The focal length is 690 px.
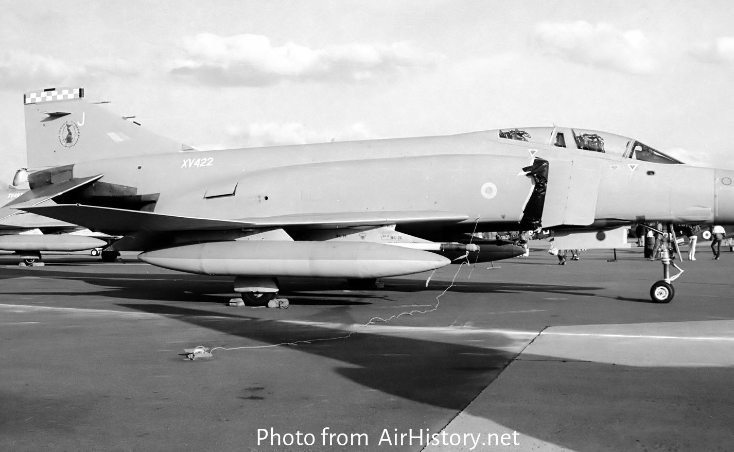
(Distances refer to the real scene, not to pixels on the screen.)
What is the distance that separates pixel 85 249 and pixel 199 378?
22.5 metres

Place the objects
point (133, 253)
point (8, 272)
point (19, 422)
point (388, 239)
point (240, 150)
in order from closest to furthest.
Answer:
point (19, 422)
point (388, 239)
point (240, 150)
point (8, 272)
point (133, 253)

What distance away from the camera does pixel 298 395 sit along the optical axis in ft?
17.2

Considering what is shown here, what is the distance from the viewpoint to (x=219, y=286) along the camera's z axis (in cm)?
1597

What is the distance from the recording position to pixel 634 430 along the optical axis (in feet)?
13.3

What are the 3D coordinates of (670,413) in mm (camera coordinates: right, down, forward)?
(1944, 1202, 4377)

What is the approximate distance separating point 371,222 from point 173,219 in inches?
137

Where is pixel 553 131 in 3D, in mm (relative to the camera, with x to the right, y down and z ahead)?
(3271, -1659, 11980)

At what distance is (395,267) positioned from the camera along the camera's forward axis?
10318 millimetres

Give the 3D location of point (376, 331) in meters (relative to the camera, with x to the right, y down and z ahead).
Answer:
(0.11, 1.30, 8.48)

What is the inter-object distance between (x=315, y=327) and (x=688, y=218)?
6256mm

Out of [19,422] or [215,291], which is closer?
[19,422]

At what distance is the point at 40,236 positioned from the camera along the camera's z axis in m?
25.5

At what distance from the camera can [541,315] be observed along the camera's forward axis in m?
9.62

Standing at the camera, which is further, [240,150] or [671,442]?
[240,150]

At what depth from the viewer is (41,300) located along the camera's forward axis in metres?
13.2

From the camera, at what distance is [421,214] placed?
36.9ft

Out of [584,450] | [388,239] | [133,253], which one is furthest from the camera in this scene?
[133,253]

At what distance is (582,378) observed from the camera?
5.45 metres

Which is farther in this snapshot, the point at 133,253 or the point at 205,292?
the point at 133,253

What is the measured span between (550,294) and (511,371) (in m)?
7.21

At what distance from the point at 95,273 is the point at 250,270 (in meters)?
12.2

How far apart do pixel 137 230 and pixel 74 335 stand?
4114 mm
